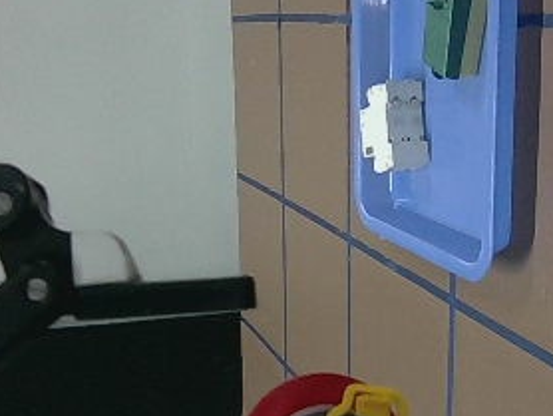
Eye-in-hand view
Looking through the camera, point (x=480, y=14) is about 69.6 centimetres away.
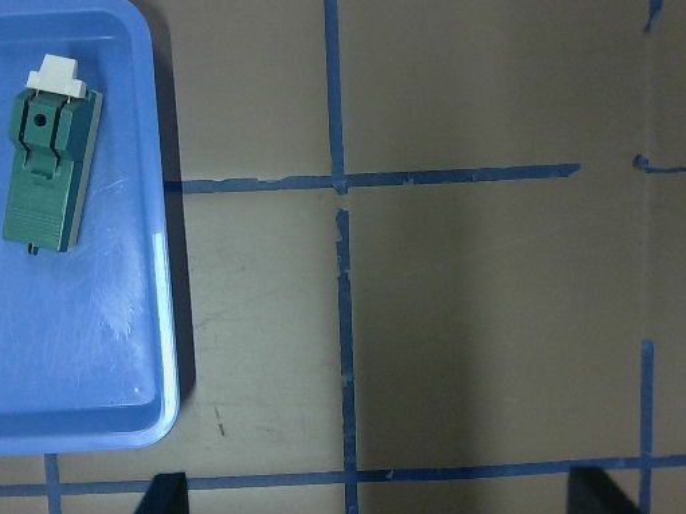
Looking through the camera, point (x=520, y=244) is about 48.9 centimetres away.
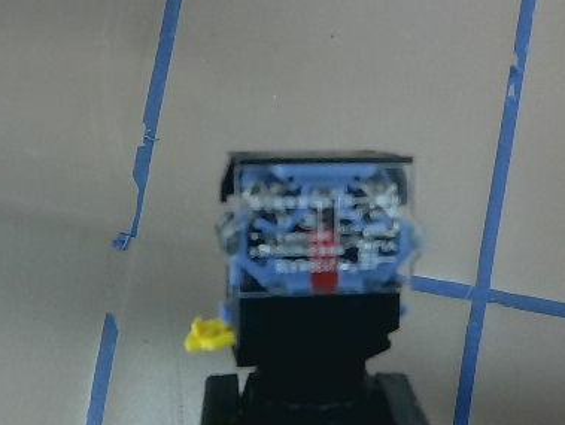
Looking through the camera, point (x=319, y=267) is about 12.6 centimetres away.
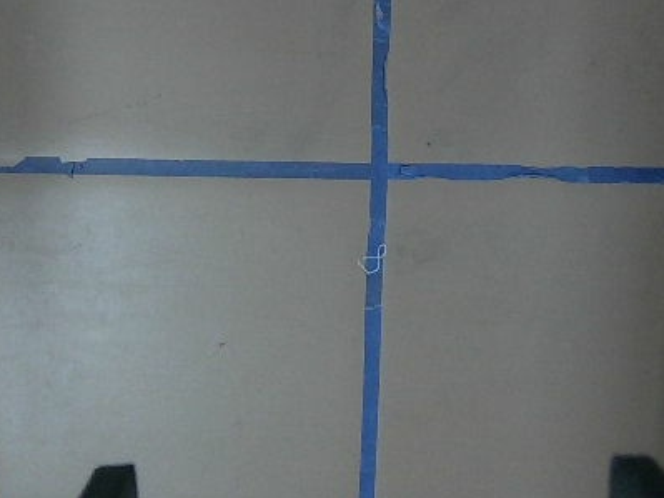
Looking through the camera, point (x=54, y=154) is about 45.4 centimetres away.
